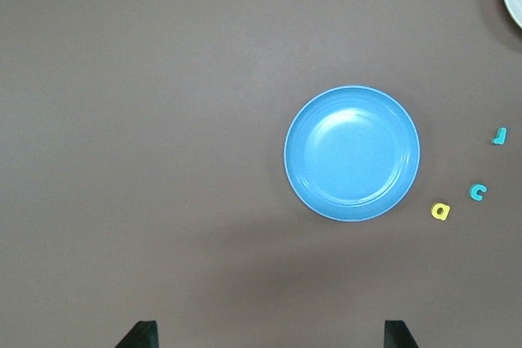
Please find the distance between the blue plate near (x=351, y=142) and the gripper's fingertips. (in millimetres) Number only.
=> 434
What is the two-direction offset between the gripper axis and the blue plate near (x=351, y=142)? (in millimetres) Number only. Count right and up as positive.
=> [91, 88]
